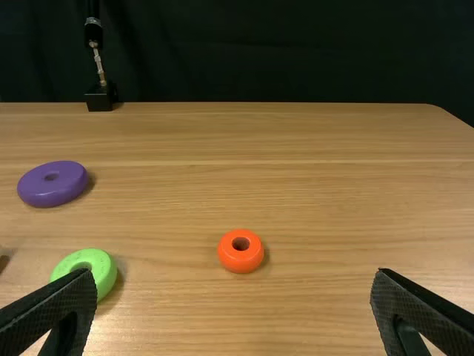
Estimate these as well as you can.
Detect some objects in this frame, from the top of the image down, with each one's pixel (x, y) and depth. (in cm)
- purple ring: [55, 183]; 34.1 cm
- orange ring: [239, 251]; 26.2 cm
- green ring: [102, 265]; 24.7 cm

